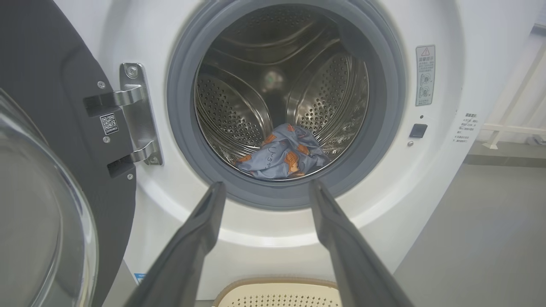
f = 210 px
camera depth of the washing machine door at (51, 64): 16.6 cm
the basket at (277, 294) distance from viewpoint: 41.6 cm
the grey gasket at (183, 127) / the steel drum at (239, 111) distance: 39.1 cm
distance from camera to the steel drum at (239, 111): 66.6 cm
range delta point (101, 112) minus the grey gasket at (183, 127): -7.4 cm
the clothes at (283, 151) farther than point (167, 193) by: 11.0 cm
